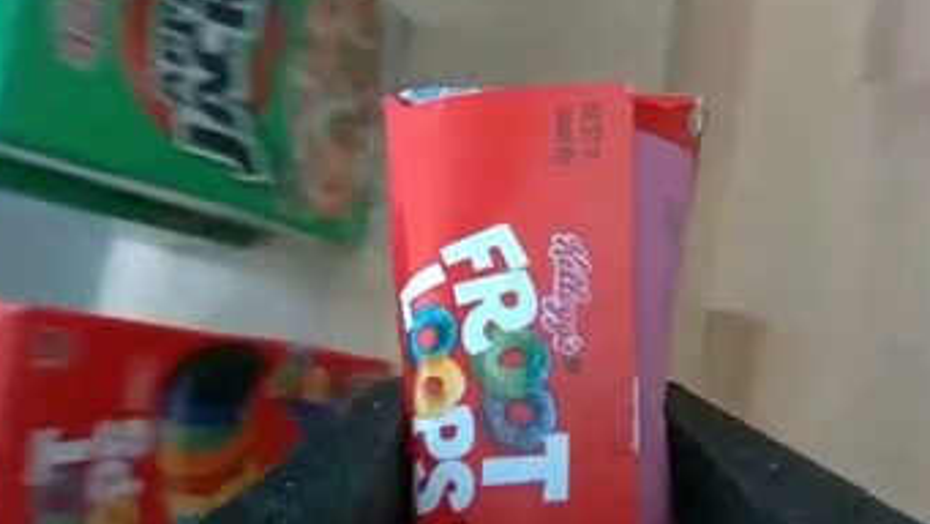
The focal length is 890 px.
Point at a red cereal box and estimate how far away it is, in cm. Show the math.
Location: (508, 176)
Edges: (410, 405), (634, 401)
Size in pixels = sqrt((634 - 410)**2 + (405 - 401)**2) = 224 px
True size ~ 2.2 cm
Distance from the camera = focal length * true size / size in pixels = 890 * 2.2 / 224 = 8.7 cm
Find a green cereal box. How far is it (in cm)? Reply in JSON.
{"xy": [145, 50], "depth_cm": 19.1}
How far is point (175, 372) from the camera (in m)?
0.184
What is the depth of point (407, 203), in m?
0.094
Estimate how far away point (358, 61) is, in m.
0.250
